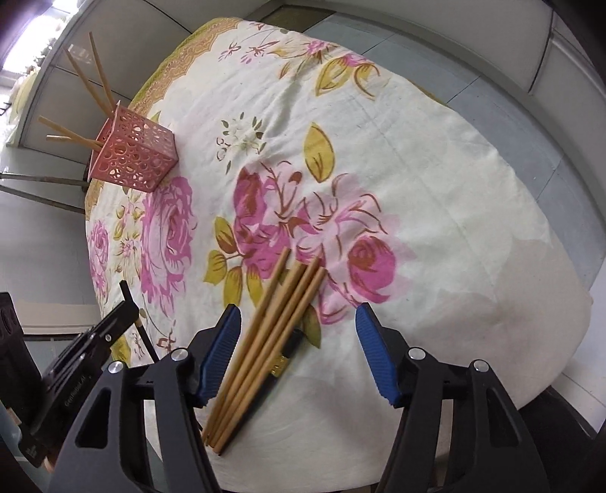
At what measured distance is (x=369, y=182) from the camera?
5.58 inches

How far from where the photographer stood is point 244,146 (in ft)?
0.634

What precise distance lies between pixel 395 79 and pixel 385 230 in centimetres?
12.6

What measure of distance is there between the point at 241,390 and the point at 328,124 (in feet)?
0.729

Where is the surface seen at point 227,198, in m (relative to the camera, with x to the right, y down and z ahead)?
(-0.062, -0.046, 0.196)

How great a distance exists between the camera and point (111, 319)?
131 mm

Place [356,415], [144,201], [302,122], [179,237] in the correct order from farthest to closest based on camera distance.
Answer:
[144,201] → [179,237] → [302,122] → [356,415]

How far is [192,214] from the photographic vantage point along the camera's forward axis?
217mm

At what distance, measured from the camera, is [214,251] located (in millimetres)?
197

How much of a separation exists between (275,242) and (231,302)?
63 millimetres

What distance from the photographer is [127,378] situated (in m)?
0.055

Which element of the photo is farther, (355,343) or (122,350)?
(122,350)

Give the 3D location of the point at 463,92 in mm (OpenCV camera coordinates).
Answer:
(399, -382, 358)

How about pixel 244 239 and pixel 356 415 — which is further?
pixel 244 239

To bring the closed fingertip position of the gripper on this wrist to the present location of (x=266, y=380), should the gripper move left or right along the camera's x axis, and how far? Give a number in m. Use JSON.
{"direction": "left", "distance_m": 0.026}

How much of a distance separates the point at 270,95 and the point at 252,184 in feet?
0.308

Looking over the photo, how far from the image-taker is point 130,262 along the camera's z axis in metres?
0.277

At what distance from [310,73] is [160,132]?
0.202 m

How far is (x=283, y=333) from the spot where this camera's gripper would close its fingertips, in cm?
3.5

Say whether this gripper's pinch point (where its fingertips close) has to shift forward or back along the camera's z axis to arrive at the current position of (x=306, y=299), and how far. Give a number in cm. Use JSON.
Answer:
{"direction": "forward", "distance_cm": 2.1}

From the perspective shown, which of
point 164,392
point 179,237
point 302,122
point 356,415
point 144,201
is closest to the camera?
point 164,392

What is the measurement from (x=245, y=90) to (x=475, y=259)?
0.263 m

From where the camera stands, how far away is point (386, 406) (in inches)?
4.74

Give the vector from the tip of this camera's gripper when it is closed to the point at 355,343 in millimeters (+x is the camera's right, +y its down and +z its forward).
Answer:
(35, 22, 6)

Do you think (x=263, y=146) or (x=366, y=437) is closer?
(x=366, y=437)

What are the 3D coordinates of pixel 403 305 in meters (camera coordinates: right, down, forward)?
(0.062, 0.032, 0.126)

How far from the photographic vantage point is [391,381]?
6.2 cm
